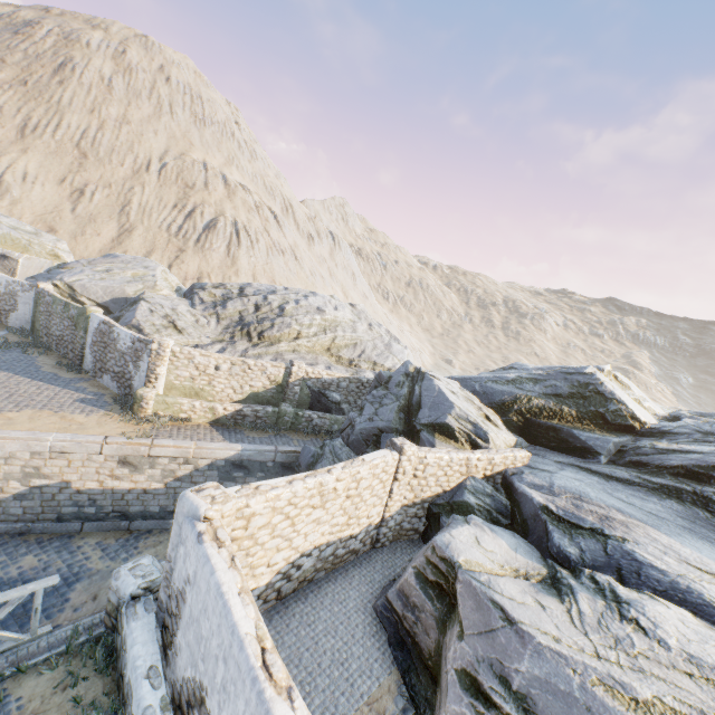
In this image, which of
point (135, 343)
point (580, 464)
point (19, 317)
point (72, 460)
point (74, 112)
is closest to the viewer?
point (72, 460)

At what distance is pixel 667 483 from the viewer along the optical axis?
37.7ft

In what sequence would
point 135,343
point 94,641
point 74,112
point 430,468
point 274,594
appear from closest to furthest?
point 94,641, point 274,594, point 430,468, point 135,343, point 74,112

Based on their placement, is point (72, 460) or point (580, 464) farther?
point (580, 464)

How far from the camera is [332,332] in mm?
25172

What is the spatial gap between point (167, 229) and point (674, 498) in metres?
55.5

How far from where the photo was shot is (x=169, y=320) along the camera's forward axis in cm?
2066

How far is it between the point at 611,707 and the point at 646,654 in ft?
4.43

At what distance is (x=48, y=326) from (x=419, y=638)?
944 inches

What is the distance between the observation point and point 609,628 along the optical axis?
5.60 metres

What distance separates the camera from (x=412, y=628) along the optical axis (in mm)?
7414

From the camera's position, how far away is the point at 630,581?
7695 mm

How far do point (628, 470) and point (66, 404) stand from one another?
2140 centimetres

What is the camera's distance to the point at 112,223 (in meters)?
44.9

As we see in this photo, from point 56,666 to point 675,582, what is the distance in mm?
11566

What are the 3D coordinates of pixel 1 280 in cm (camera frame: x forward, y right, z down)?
(2203, -2193, -472)

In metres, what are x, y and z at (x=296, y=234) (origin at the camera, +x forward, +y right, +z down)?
(75.62, -12.88, -26.11)

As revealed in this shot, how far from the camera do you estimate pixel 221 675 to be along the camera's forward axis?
4109mm

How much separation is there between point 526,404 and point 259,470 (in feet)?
40.0

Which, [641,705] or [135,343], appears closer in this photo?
[641,705]

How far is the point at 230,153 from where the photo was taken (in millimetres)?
73062

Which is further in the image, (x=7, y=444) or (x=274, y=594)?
(x=7, y=444)

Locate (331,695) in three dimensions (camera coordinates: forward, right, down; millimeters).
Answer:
(6395, -470, 6045)
